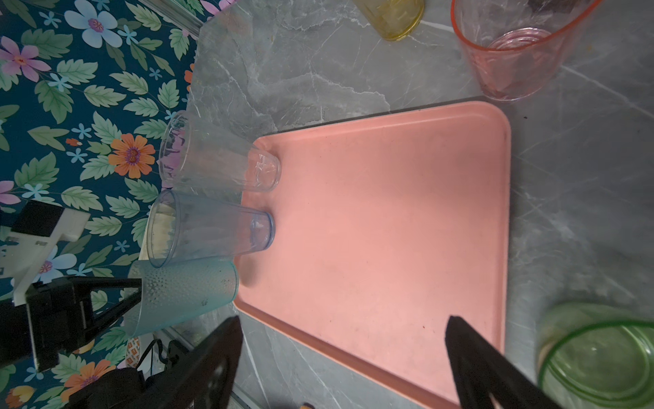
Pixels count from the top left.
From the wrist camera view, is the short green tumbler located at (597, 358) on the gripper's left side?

no

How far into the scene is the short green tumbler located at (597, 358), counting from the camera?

about 164 millimeters

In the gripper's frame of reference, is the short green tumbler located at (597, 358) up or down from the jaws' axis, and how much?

80 millimeters down

